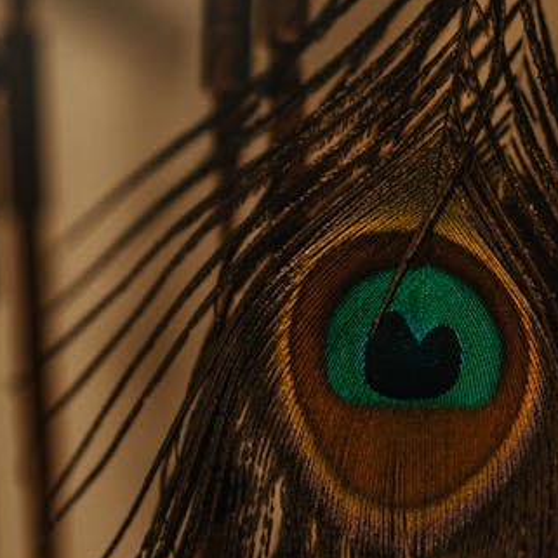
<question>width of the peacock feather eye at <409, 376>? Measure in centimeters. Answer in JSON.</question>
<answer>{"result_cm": 3.1}</answer>
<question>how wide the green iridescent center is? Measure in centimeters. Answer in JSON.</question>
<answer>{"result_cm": 2.1}</answer>
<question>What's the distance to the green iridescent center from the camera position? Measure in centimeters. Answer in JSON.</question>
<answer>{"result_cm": 18.1}</answer>
